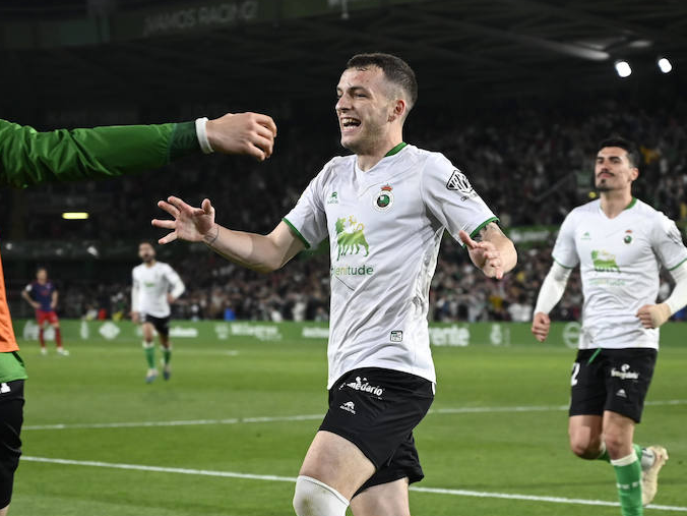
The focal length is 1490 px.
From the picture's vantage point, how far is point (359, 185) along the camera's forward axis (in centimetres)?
600

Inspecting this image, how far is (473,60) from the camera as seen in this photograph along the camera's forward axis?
171ft

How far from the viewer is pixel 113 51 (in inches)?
2138

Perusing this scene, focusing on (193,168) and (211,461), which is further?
(193,168)

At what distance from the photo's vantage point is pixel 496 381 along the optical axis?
2610 cm

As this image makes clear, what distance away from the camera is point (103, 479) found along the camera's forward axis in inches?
509

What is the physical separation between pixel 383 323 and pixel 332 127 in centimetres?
5565

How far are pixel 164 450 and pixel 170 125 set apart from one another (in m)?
11.1

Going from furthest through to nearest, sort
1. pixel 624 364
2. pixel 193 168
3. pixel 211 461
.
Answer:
pixel 193 168
pixel 211 461
pixel 624 364

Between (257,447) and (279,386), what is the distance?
32.3 ft

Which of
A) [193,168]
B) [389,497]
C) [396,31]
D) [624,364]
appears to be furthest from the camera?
[193,168]

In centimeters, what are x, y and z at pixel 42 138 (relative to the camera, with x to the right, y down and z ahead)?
(-84, -33, 421)

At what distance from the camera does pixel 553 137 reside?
5347cm

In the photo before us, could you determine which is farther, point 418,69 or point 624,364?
point 418,69

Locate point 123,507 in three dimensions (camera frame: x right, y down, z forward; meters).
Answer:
(-1.64, 1.86, 11.20)

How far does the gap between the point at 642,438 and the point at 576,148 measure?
3679 cm

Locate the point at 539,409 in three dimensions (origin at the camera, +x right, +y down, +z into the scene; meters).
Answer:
(2.63, 2.04, 19.93)

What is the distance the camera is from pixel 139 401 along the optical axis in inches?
871

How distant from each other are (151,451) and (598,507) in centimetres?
575

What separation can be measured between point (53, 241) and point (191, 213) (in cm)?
6088

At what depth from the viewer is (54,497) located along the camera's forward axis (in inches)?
464

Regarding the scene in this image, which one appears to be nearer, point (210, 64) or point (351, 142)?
point (351, 142)

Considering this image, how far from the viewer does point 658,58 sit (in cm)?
5059
